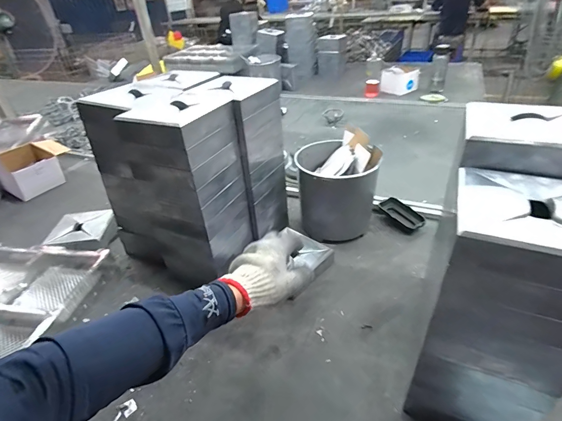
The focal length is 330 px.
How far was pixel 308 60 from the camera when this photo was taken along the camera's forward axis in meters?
1.877

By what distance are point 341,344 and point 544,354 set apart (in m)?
0.287

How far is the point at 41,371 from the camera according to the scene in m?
0.279

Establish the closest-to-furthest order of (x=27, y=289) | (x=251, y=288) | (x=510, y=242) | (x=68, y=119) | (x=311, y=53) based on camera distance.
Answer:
(x=510, y=242), (x=251, y=288), (x=27, y=289), (x=68, y=119), (x=311, y=53)

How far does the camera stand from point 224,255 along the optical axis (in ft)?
2.008

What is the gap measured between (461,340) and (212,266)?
40.9 centimetres

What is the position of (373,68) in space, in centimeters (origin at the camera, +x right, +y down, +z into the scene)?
(44.0, -67.8, 158.4)

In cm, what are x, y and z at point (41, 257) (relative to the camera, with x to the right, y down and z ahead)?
(-52.0, 10.1, 72.0)

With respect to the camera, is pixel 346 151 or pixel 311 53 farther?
pixel 311 53

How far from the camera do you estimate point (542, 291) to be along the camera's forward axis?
279mm

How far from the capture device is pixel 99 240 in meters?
0.756

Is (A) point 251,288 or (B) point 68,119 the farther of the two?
(B) point 68,119

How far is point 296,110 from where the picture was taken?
1.486 meters

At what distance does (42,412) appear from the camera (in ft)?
0.896

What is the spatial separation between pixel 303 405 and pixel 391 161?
2.633 feet

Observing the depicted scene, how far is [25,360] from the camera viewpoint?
0.277 metres

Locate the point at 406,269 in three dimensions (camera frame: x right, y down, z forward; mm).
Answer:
(251, 118, 665)

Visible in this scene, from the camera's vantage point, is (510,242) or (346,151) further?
(346,151)

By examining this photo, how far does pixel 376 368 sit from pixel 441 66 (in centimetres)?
151.6

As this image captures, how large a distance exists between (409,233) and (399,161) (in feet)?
1.306

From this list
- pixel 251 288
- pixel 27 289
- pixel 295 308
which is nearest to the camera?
pixel 251 288

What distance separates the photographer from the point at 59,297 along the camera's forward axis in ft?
2.135

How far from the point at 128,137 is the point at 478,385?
560 mm
